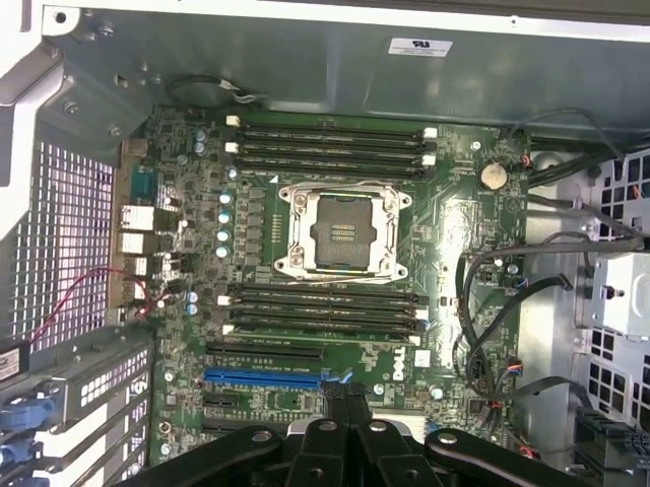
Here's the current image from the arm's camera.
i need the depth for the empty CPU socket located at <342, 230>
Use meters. Approximately 0.315 meters
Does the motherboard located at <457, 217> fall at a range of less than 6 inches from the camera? Nope
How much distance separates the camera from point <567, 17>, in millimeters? Approximately 167 millimeters
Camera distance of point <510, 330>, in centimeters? Approximately 31.8 centimeters
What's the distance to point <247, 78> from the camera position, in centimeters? Approximately 26.3 centimeters
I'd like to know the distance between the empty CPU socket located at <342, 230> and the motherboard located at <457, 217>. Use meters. Approximately 0.092 meters
